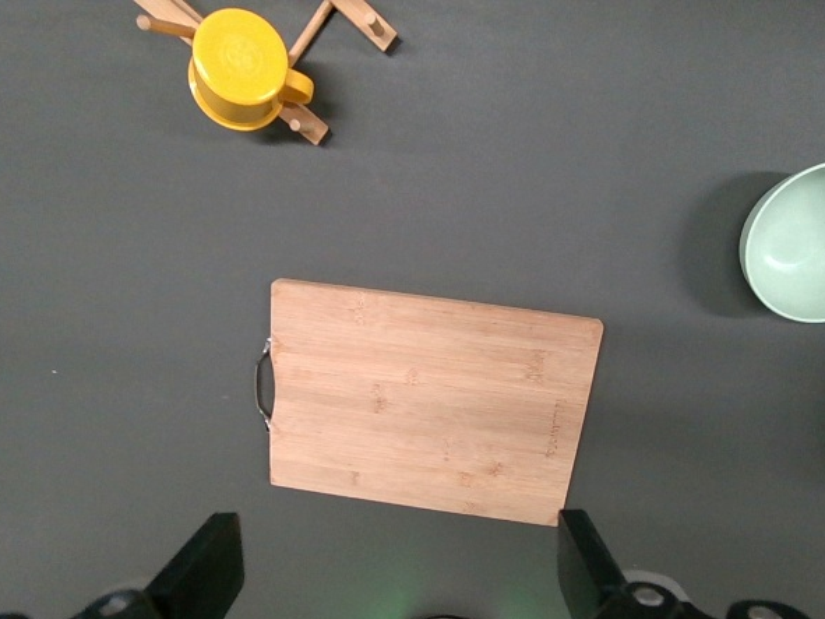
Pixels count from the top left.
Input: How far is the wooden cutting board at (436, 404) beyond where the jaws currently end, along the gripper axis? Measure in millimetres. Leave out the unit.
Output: 397
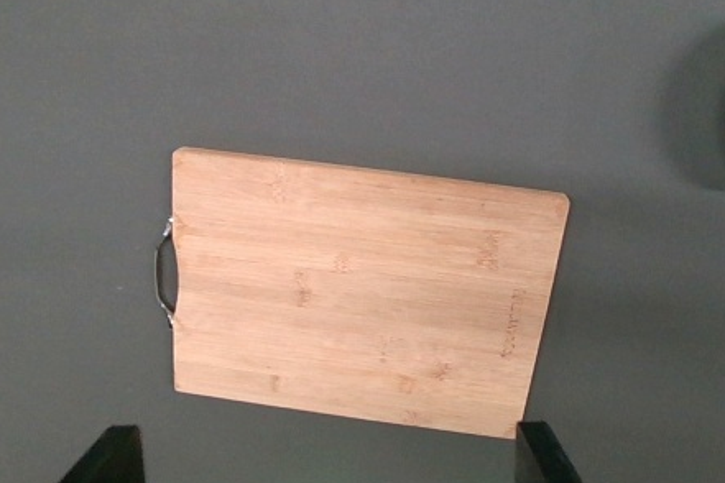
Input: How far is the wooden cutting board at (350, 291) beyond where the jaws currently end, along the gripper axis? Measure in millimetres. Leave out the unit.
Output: 391
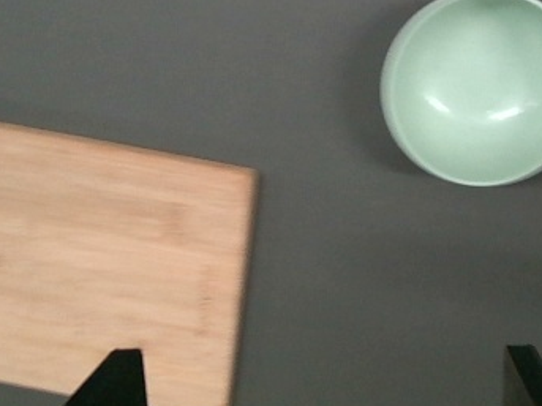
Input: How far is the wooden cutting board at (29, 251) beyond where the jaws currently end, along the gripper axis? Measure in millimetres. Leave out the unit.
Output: 343
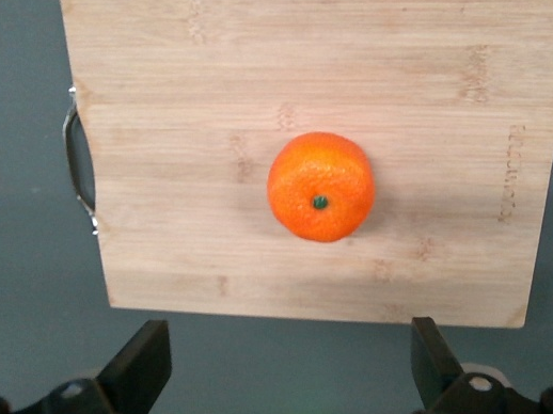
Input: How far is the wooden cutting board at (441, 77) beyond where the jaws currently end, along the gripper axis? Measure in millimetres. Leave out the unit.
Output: 113
